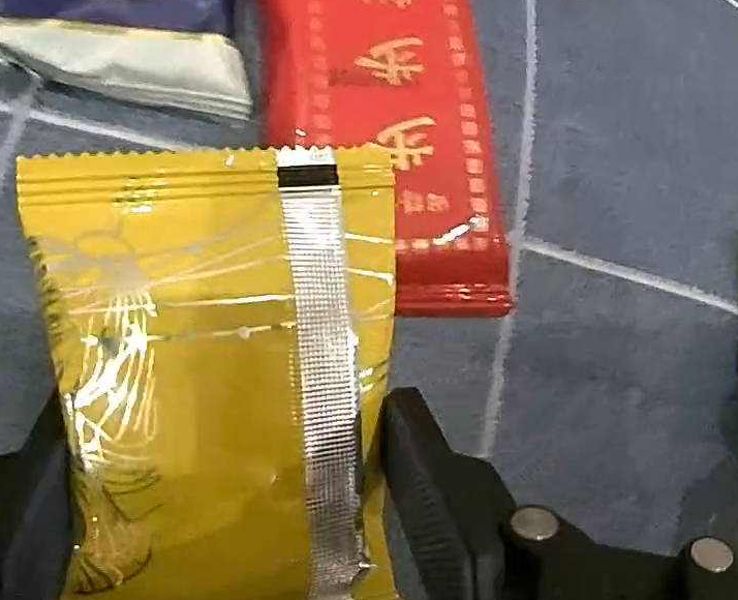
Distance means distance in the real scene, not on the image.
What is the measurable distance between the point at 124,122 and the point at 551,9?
129 mm

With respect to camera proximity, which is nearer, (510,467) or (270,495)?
(270,495)

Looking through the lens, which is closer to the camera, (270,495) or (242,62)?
(270,495)

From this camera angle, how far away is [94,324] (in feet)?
0.300

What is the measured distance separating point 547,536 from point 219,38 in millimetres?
114

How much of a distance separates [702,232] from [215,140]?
0.480 feet

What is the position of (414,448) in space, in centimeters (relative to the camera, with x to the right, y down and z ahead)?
(0.8, 2.3, 9.8)

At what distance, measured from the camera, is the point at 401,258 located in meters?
0.134

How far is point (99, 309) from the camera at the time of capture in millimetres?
92

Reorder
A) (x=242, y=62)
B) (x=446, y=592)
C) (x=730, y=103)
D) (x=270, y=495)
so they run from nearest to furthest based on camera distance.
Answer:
(x=446, y=592) → (x=270, y=495) → (x=242, y=62) → (x=730, y=103)

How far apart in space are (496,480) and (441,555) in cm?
1.4

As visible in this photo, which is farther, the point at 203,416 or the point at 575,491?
the point at 575,491

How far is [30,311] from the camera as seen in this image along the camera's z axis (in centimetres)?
12.0

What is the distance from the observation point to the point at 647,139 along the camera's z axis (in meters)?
0.176

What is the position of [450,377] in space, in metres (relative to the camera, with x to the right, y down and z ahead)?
(0.019, 0.018, 0.146)

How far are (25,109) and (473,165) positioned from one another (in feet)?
0.340

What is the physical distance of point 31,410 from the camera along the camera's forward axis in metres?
0.118

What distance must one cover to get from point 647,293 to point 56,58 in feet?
0.530

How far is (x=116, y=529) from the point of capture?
9.4 centimetres

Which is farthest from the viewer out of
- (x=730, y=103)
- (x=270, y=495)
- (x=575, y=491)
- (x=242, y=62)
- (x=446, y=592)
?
(x=730, y=103)

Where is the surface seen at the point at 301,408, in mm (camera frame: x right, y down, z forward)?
(-11, 18, 105)

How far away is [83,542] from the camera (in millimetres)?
92

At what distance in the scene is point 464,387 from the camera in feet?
0.482
